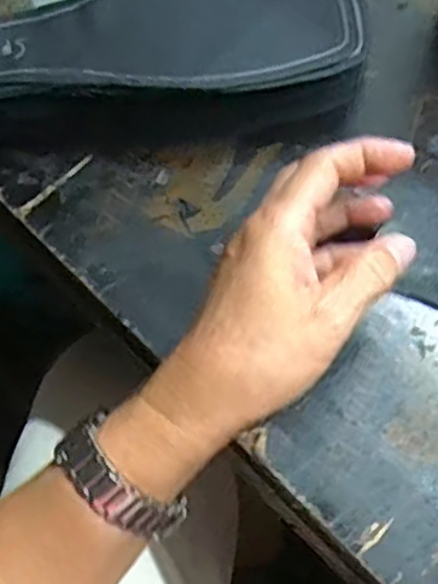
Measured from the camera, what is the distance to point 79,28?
37.9 centimetres

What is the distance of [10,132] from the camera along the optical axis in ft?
1.283

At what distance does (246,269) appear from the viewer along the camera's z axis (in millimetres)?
289

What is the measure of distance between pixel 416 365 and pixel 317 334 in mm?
89

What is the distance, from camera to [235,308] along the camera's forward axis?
0.925 feet

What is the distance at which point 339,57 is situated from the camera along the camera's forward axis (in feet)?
1.204

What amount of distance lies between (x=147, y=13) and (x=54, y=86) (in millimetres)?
58

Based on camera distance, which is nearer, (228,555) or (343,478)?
(343,478)

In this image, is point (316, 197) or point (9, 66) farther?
point (9, 66)

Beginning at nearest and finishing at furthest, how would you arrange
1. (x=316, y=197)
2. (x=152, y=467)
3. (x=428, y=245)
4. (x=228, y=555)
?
(x=152, y=467), (x=316, y=197), (x=428, y=245), (x=228, y=555)

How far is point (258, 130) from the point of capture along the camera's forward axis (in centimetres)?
38.8

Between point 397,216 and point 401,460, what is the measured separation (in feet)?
0.397

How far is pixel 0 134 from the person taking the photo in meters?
0.391

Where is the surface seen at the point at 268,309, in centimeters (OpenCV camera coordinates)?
(1.9, 0.7, 28.0)

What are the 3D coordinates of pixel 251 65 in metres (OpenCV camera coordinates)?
(0.016, -0.107, 0.363)

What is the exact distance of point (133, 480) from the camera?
27.7 cm

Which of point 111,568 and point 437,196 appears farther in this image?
point 437,196

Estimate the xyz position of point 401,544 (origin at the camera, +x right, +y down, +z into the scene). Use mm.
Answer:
(80, 111, 314)

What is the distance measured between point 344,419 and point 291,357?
76 mm

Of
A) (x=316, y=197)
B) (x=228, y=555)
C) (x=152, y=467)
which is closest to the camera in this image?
(x=152, y=467)

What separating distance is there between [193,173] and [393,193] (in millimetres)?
103

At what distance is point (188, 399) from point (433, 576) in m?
0.136

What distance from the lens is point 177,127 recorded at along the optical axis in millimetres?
389
